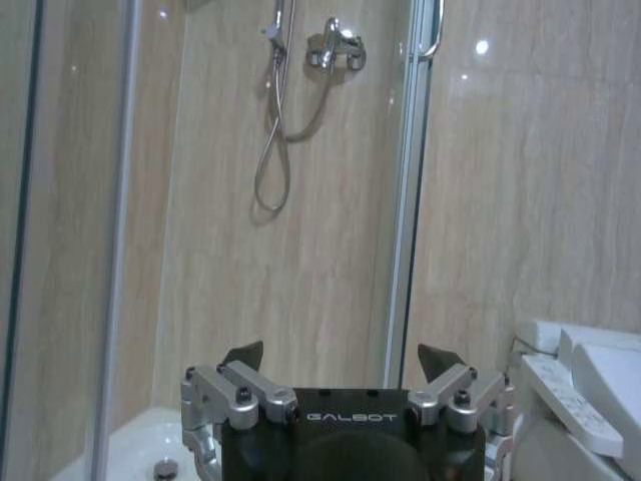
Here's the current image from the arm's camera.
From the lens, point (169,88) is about 44.6 in away.
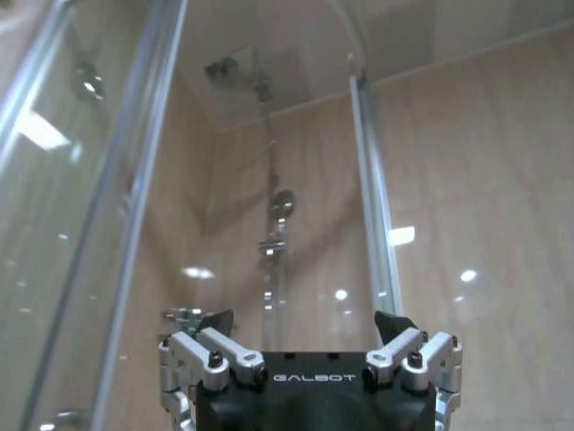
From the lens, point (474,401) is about 34.4 in away.
